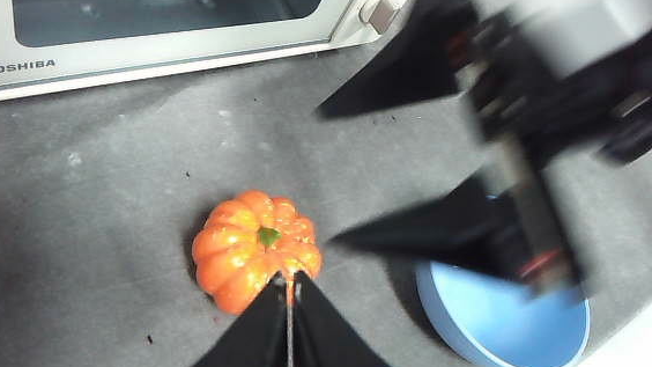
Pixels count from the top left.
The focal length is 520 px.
For someone standing behind the camera and looking the same way, is the bowl at x=504, y=320 to their left or right? Return JSON.
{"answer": "right"}
On which side should I place a label so it stays clear of the bowl at x=504, y=320, right or left? Return JSON.
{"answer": "left"}
